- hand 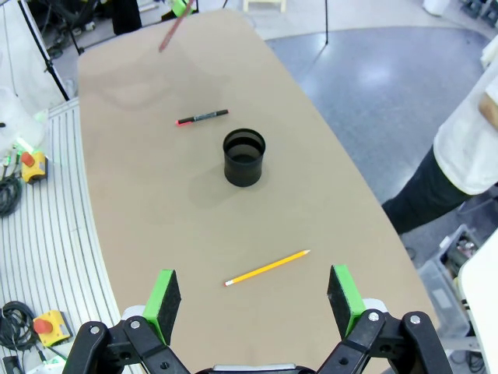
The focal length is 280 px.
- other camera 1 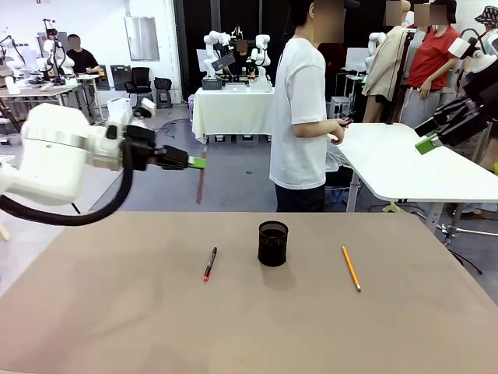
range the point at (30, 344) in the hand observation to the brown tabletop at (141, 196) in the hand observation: 54.4 cm
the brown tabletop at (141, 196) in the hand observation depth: 58.6 cm
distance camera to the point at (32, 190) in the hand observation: 72.0 cm
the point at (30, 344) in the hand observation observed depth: 51.8 cm
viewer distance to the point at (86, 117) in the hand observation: 67.2 cm
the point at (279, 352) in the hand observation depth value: 46.7 cm
